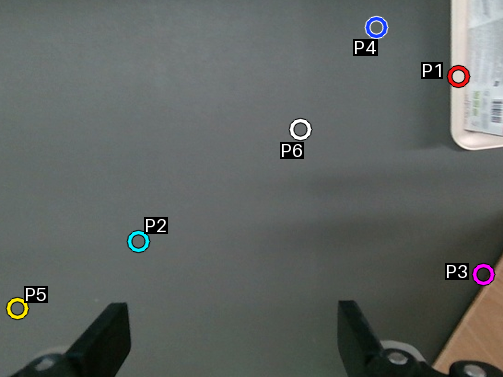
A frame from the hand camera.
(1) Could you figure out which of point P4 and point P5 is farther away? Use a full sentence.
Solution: Given point P4 and point P5, the farther one from the lens is point P5.
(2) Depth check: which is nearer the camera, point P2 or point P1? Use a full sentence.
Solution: Of point P2 and point P1, the lower depth value goes to point P1.
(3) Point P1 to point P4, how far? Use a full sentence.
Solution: The distance from point P1 to point P4 is 13.7 cm.
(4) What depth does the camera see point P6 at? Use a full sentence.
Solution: In camera coordinates, point P6 has a depth of 54.0 cm.
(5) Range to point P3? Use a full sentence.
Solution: The distance between the lens and point P3 is 58.2 cm.
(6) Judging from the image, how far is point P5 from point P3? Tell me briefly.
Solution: Straight-line distance, point P5 to point P3: 81.5 cm.
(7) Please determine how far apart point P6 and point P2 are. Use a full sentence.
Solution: Point P6 and point P2 sit about 32.4 cm from each other.
